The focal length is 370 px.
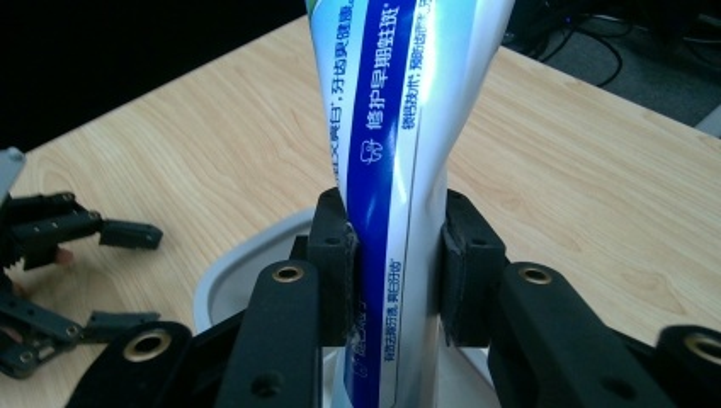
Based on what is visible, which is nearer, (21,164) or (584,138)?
(21,164)

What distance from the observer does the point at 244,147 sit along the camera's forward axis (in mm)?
352

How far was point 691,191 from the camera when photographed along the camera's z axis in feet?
0.934

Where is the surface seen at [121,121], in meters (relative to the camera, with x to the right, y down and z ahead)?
(-0.252, -0.087, 0.389)

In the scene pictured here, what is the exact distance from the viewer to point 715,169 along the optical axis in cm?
29.5

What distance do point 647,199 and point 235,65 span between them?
0.429 metres

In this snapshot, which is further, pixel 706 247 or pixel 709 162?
pixel 709 162

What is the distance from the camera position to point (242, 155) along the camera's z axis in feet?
1.136

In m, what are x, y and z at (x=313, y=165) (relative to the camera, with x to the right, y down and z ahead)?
(-0.041, -0.034, 0.332)

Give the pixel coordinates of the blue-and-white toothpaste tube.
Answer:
[391,128]

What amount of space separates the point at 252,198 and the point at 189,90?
0.183 m

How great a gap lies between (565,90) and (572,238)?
0.174 m

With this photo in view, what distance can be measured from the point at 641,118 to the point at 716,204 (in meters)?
0.099

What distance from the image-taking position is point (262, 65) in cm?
42.9

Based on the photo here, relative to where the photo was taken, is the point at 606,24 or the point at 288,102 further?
the point at 606,24

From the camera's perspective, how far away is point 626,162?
307 mm

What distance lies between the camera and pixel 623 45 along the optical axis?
1.426 meters

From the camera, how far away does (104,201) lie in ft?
1.072
